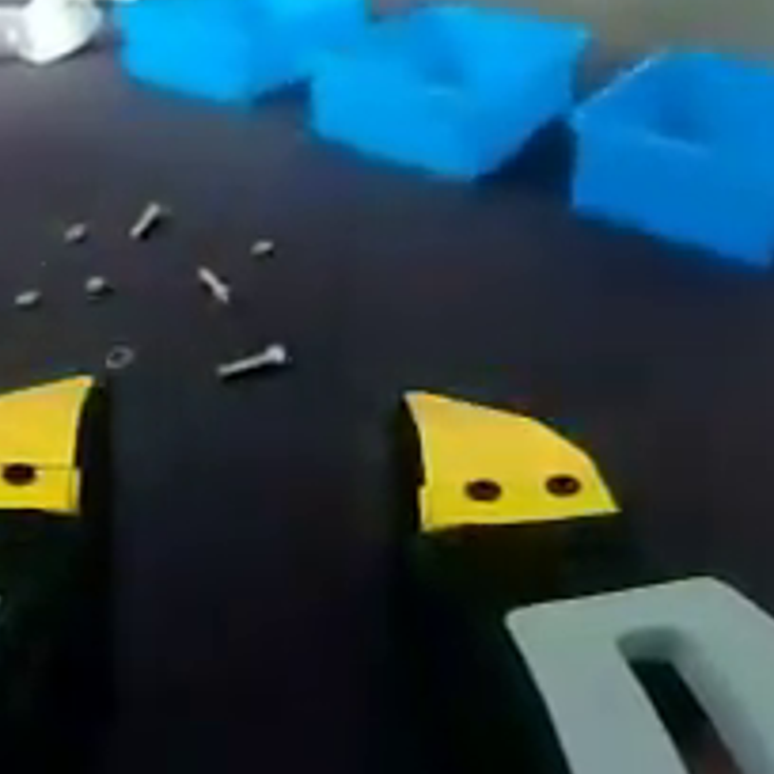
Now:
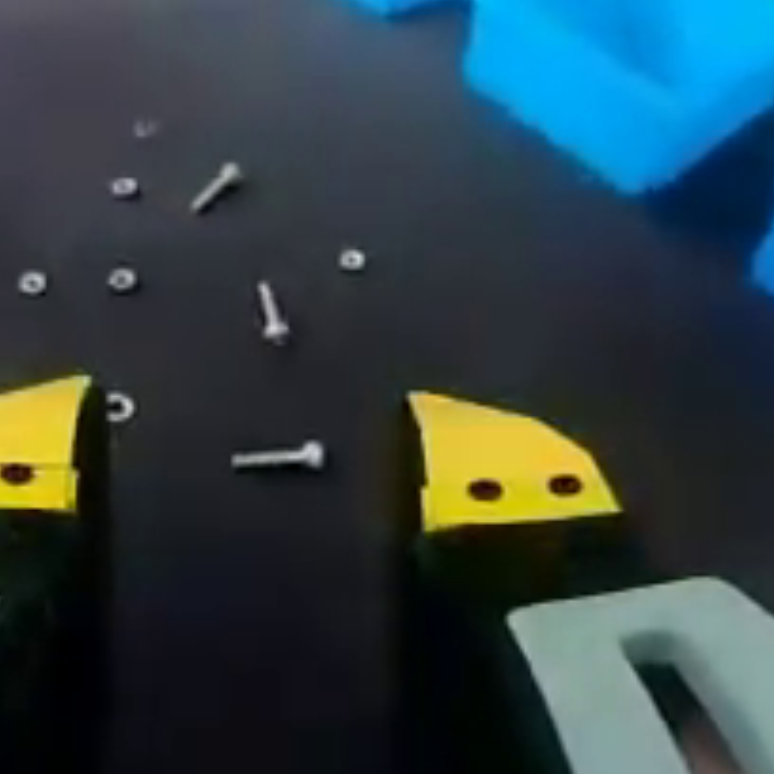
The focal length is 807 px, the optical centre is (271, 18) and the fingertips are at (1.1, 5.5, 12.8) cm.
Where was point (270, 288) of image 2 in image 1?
[210, 271]
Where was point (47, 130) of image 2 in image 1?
out of view
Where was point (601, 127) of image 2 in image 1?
[433, 140]
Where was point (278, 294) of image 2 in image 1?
[218, 273]
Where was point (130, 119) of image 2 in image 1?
[56, 217]
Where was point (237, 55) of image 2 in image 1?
[131, 146]
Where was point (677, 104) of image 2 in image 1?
[486, 104]
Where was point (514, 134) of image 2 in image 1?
[368, 165]
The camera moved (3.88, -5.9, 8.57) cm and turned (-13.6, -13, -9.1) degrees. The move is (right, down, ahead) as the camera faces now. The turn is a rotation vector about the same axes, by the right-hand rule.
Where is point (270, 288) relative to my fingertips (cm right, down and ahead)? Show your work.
Match in image 1: (210, 271)
Lens distortion: small
With the camera's turn undone = (210, 271) rotated by (13.6, 13, 9.1) degrees = (370, 74)
Disparity in y = 74 − 288 = -214 px
Pixels from centre = 74 − 18 = 56 px
Depth = (focal length × move down − pixels from centre × move ahead) ÷ disparity = (807 × (-5.9) − 56 × 8.57) ÷ (-214) = (-4761.3 − 479.92) ÷ (-214) = -5241.22 ÷ (-214) = 24.5 cm
Right of the camera ≈ 0.0 cm
Down from the camera ≈ 8.5 cm
Offset = (right, down, depth) − fingertips = (0.0, 8.5, 24.5) − (1.1, 5.5, 12.8) = (-1.1, 3.0, 11.7) cm
Between the fingers? no
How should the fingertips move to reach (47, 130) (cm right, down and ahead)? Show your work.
Match in image 1: out of view, so can't triangulate
Depth ≈ 31.9 cm
Right of the camera ≈ -9.2 cm
Down from the camera ≈ 4.6 cm
Offset = (right, down, depth) − fingertips = (-9.2, 4.6, 31.9) − (1.1, 5.5, 12.8) = (-10.3, -0.9, 19.1) cm
Between the fingers? no
